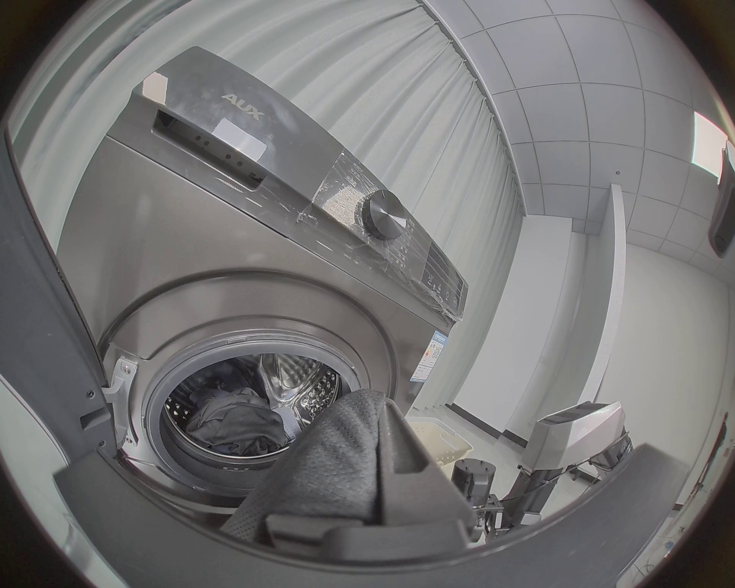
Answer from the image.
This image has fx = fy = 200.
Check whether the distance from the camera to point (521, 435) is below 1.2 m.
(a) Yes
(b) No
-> b
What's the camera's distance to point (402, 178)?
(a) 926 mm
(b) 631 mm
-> a
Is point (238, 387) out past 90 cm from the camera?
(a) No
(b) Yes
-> a
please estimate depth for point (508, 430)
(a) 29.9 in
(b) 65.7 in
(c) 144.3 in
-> b
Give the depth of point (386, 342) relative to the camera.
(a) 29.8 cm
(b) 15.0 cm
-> a
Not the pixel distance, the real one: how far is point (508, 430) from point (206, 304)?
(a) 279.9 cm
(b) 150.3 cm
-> a
